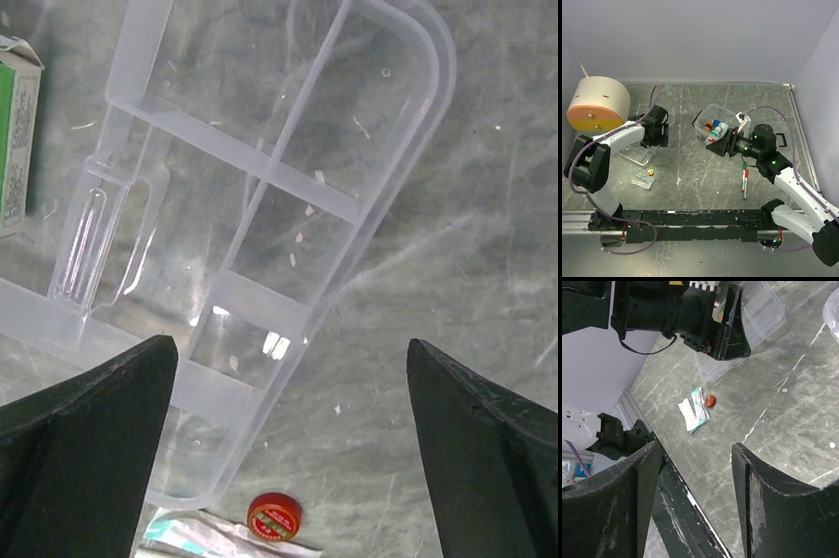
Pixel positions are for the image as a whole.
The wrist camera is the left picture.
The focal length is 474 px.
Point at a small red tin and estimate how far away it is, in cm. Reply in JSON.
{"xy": [274, 517], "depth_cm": 22.3}
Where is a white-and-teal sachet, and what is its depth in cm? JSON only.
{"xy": [225, 552], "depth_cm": 23.5}
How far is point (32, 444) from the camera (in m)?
0.072
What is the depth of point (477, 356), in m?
0.189
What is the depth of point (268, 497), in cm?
22.4
